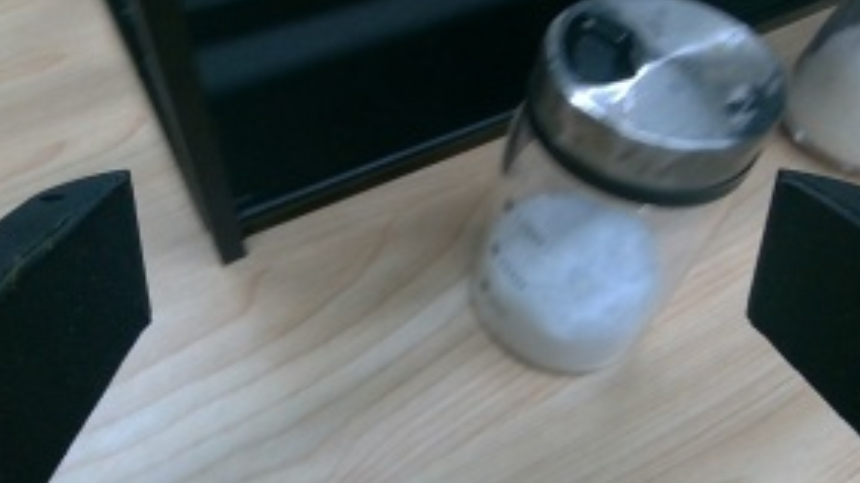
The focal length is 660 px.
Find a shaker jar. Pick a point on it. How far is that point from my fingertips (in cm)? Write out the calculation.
Where the fingertips would meet: at (451, 238), depth ≈ 11.4 cm
Shaker jar: at (606, 147), depth ≈ 15.3 cm
Ahead = object depth − fingertip depth = 15.3 − 11.4 = 3.9 cm
Right of the fingertips ≈ 4.0 cm
Down from the fingertips ≈ -1.9 cm
Straight-line distance = √(ahead² + right² + down²) = √(3.9² + 4.0² + (-1.9)²) = 5.9 cm
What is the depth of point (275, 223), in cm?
23.5
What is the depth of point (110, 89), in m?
0.28
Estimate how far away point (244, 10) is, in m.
0.31
